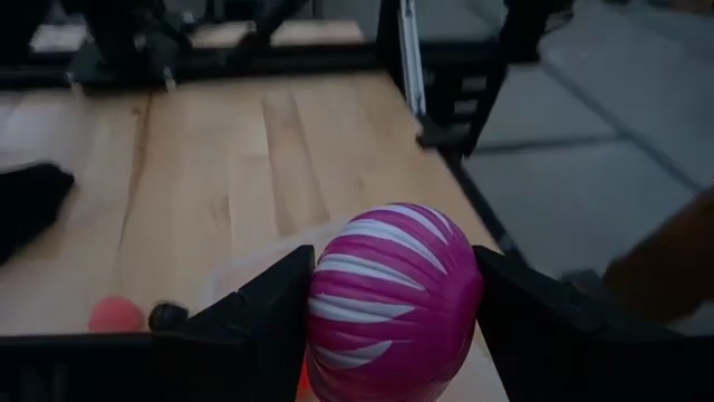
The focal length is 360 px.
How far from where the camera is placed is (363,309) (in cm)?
8.2

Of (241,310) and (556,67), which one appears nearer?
(241,310)

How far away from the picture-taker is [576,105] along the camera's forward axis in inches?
83.24

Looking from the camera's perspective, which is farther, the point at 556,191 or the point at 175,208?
the point at 556,191

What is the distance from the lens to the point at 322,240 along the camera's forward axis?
33.7cm

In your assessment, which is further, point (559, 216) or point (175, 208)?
point (559, 216)

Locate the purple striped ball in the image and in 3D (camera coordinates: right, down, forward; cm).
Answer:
[393,300], at (0.8, 2.2, 8.2)

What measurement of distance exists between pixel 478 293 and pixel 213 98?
1.543 ft

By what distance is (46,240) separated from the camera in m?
0.304

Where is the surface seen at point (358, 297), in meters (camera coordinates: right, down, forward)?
(0.000, 0.021, 0.083)

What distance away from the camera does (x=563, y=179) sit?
1635 mm

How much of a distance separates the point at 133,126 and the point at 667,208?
198.8cm

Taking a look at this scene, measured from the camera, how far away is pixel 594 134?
1.917 m

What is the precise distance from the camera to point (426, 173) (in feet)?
1.353

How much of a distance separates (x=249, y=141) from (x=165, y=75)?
0.520 ft

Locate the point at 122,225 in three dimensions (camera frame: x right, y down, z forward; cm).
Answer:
(-21.4, 1.8, 32.3)

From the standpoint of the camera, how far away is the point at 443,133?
1.500 ft
